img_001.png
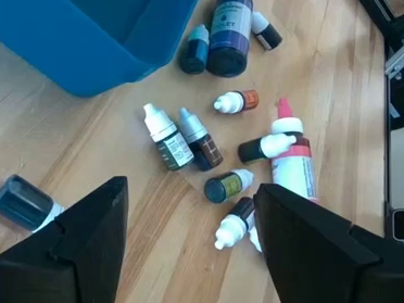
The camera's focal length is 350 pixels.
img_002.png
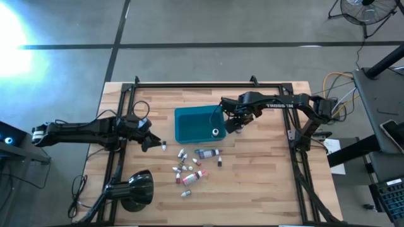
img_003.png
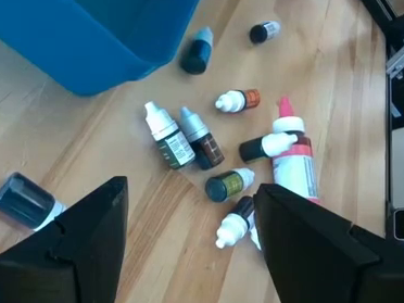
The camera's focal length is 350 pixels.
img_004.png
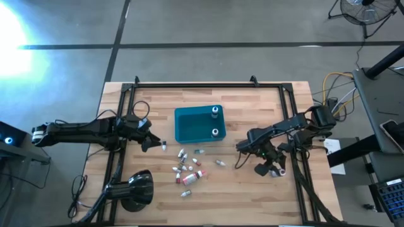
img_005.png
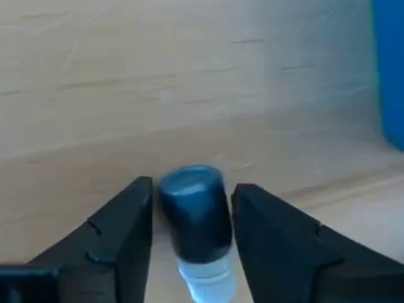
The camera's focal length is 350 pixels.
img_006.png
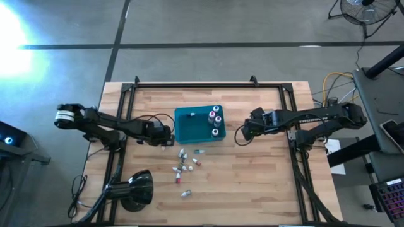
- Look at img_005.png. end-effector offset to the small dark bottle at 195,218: left: 1 mm, down: 4 mm, back: 7 mm
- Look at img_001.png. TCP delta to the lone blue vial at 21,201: left: 78 mm, down: 33 mm, forward: 50 mm
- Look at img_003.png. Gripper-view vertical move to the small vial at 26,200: down
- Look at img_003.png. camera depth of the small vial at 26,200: 170 mm
